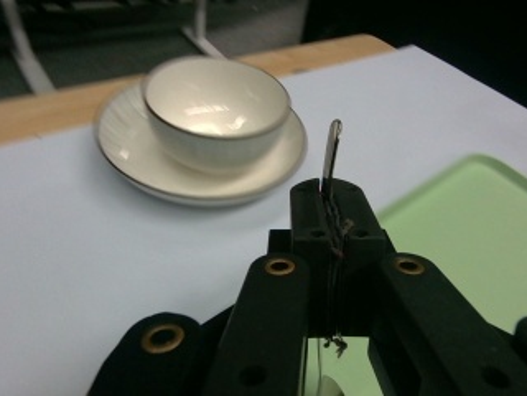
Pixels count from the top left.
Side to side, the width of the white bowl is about 10.8 cm.
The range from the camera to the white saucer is 30.0 cm.
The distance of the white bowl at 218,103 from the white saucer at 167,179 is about 8.4 cm.
